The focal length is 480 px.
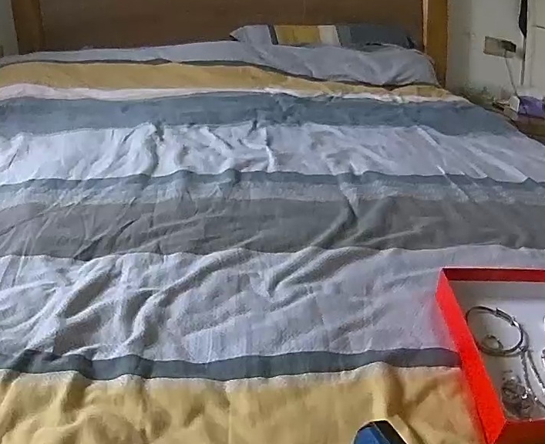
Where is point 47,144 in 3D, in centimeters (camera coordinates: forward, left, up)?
(95.2, 48.3, 18.3)

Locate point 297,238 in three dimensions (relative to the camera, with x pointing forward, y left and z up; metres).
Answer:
(0.600, -0.031, -0.021)

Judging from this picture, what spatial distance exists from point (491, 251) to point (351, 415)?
1.170ft

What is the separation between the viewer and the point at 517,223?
2.225 ft

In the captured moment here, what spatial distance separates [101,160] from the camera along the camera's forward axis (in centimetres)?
85.2

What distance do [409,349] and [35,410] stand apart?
1.116 ft

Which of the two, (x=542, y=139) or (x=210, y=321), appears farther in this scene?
(x=542, y=139)

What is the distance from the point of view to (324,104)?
1.322m

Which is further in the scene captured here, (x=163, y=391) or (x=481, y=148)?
(x=481, y=148)

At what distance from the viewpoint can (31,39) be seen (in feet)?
5.728

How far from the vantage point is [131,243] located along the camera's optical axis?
0.571 meters

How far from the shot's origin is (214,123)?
43.17 inches

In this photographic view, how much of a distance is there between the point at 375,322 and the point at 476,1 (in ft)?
6.745

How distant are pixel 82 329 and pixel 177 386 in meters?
0.118

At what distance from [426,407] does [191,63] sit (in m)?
1.428

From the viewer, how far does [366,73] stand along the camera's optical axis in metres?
1.661

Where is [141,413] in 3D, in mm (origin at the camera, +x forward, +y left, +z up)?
(336, 98, -148)

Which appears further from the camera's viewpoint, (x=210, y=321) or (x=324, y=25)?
(x=324, y=25)

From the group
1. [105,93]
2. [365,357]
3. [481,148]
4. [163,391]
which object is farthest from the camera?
[105,93]

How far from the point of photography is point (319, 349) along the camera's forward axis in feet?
1.374

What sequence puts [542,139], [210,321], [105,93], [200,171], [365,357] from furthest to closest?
[542,139] → [105,93] → [200,171] → [210,321] → [365,357]

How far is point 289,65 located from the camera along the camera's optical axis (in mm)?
1638

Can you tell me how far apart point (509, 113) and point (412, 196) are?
1.484m
